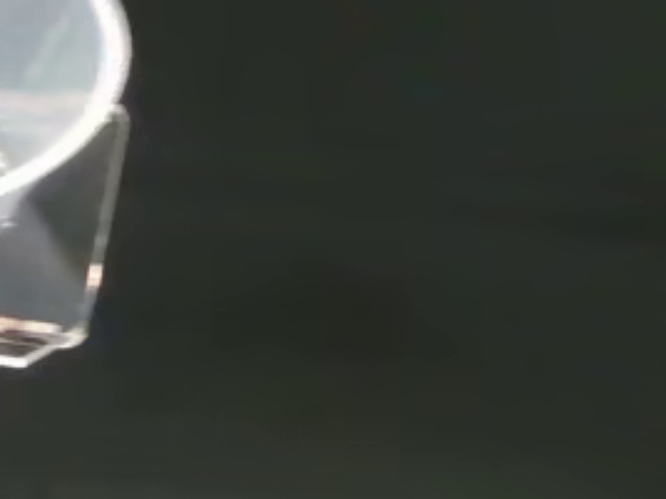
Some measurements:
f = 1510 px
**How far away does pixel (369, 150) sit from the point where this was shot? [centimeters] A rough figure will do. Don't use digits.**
sixty-four centimetres

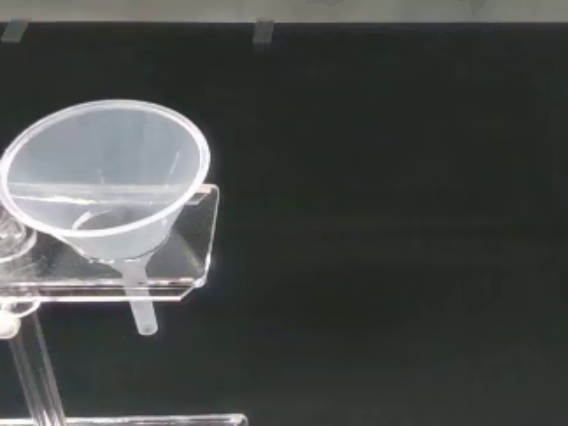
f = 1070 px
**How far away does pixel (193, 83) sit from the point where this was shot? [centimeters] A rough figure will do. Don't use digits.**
ninety-eight centimetres

